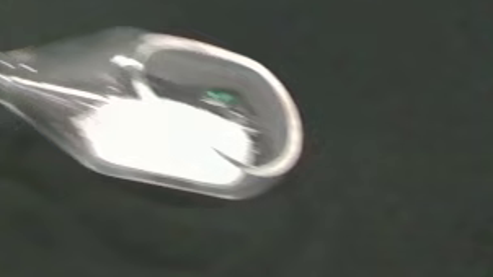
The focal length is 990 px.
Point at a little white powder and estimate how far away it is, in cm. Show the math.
Pixel: (155, 134)
Edge pixels: (79, 119), (251, 156)
Apparent size = sqrt((251 - 79)**2 + (156 - 119)**2) = 176 px
True size ~ 4.3 cm
Depth = focal length * true size / apparent size = 990 * 4.3 / 176 = 24.2 cm
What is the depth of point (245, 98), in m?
0.243
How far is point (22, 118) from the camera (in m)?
0.244
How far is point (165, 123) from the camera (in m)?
0.239
